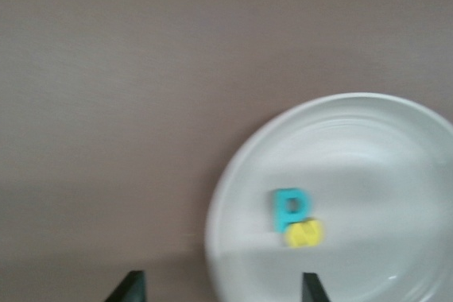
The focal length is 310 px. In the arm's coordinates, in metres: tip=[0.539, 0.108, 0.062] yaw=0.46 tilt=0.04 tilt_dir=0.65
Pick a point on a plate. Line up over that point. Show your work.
Plate: pixel (392, 181)
Spot straight below the gripper: (226, 248)
Error right in the image ≈ 0.123 m
Error up in the image ≈ 0.044 m
Image right, in the arm's axes = (cos(yaw), sin(yaw)) = (cos(0.46), sin(0.46)) = (0.896, 0.444)
Image up, in the arm's axes = (-sin(yaw), cos(yaw)) = (-0.444, 0.896)
Move = error right × image right + error up × image up = 0.123 × (0.896, 0.444) + 0.044 × (-0.444, 0.896) = (0.091, 0.094) m
Goal = tip + move = (0.539, 0.108) + (0.091, 0.094) = (0.630, 0.202) m
Length of the move = √(0.091² + 0.094²) = 0.131 m
Lined up to begin with (within 0.02 m)? 0.131 ≥ 0.02, so no
